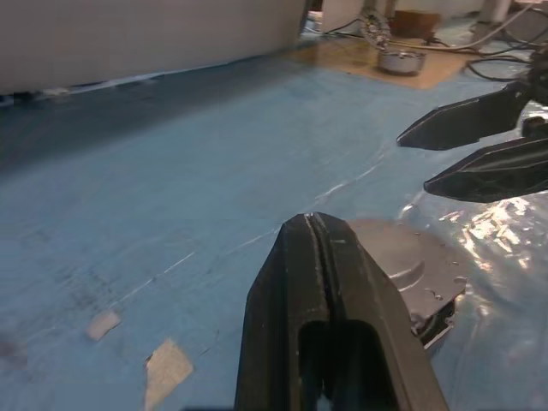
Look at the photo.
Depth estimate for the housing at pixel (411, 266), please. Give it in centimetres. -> Depth: 15.4 cm.
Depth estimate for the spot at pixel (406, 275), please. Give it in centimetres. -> Depth: 15.0 cm.
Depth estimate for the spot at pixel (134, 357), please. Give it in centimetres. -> Depth: 17.4 cm.
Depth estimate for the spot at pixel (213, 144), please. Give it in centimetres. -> Depth: 38.9 cm.
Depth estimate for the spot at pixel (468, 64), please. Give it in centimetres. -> Depth: 73.6 cm.
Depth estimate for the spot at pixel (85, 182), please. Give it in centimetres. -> Depth: 31.5 cm.
